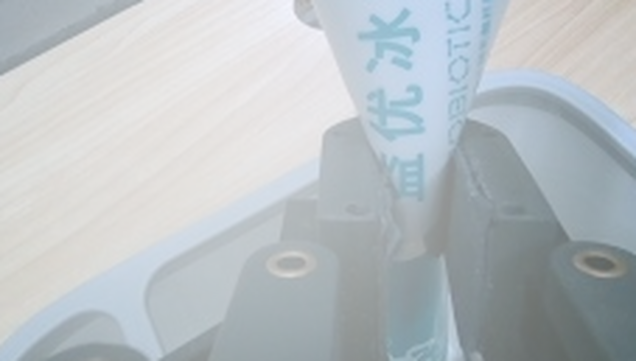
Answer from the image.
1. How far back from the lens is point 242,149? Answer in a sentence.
The camera depth at point 242,149 is 29.1 cm.
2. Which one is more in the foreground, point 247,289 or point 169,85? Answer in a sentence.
Comparing point 247,289 with point 169,85, the nearer to the camera is point 247,289.
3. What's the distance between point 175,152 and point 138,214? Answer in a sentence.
Point 138,214 lies at a distance from point 175,152 of about 3.5 cm.
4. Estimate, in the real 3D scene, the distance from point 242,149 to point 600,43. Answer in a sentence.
In the real scene, point 242,149 and point 600,43 are separated by 18.9 cm, point to point.
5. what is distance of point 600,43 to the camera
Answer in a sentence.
The camera sees point 600,43 at a depth of 30.0 cm.
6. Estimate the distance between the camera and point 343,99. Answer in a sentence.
Point 343,99 is at a depth of 30.1 cm.
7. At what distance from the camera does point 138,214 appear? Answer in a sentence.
The camera's distance to point 138,214 comes out to 27.8 cm.
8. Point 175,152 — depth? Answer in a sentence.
From where the picture was taken, point 175,152 is about 29.5 cm away.
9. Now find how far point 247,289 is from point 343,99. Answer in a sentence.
The Euclidean distance from point 343,99 to point 247,289 measures 23.9 cm.
